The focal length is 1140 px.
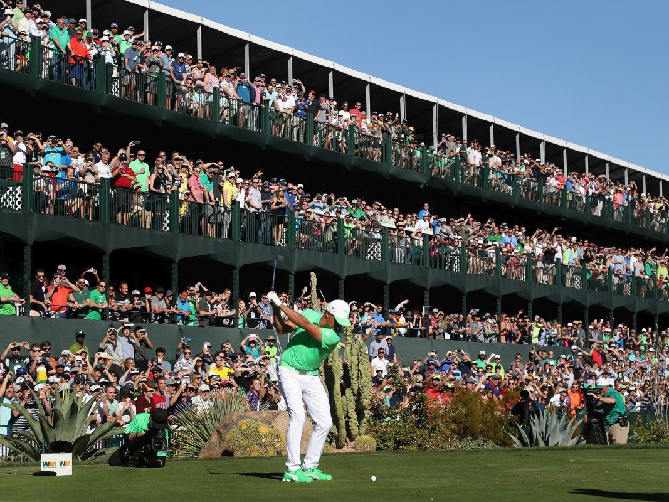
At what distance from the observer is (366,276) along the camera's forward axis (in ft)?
113

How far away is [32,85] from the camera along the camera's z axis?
1058 inches

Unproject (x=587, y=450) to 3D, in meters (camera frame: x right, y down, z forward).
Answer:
(3.96, 3.12, 17.87)

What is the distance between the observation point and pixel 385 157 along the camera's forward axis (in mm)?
37650

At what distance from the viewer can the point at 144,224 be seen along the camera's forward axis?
2707 centimetres

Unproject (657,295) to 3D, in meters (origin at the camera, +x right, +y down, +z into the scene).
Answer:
(13.41, 1.86, 47.40)

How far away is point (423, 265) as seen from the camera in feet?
117

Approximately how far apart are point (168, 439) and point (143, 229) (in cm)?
1171

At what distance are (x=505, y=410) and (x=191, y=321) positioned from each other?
28.7 ft

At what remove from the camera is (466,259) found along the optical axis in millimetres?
37403

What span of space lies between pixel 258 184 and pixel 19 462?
15941 millimetres

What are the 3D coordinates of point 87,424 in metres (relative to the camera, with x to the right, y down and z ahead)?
(-3.38, 2.37, 15.50)

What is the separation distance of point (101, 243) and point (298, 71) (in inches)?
582

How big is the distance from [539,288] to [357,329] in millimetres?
12565

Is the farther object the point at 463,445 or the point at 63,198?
the point at 63,198

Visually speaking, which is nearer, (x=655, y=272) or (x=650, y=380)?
(x=650, y=380)

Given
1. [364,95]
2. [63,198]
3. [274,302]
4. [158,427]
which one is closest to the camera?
[274,302]

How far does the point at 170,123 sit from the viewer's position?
30.6m

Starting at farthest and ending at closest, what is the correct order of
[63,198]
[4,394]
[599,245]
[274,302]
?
[599,245] → [63,198] → [4,394] → [274,302]

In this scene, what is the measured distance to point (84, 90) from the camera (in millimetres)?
28032

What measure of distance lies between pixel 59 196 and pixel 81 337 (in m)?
4.45

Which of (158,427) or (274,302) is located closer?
(274,302)

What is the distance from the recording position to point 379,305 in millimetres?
36834
